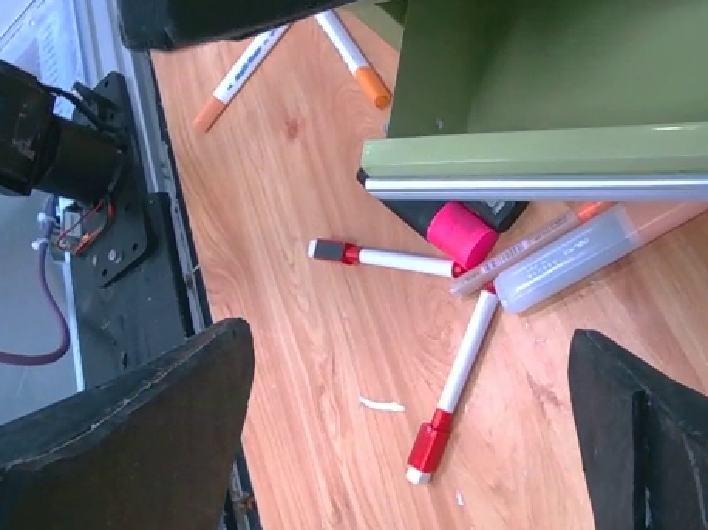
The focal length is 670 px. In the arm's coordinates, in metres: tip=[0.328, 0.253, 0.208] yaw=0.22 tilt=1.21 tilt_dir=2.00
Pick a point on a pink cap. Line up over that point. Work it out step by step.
Pink cap: at (461, 235)
Where the gripper would land: (623, 398)
Error right in the picture ≈ -0.076 m
Error up in the picture ≈ 0.089 m
Picture right, in the arm's axes = (cos(yaw), sin(yaw)) = (cos(0.22), sin(0.22)) = (0.976, 0.218)
Picture up, in the arm's axes = (-sin(yaw), cos(yaw)) = (-0.218, 0.976)
Move = error right × picture right + error up × picture up = -0.076 × (0.976, 0.218) + 0.089 × (-0.218, 0.976) = (-0.094, 0.070) m
Goal = tip + move = (0.328, 0.253) + (-0.094, 0.070) = (0.234, 0.323) m
Length of the move = √((-0.094)² + 0.070²) = 0.117 m
Lined up already (within 0.02 m)? 0.117 ≥ 0.02, so no
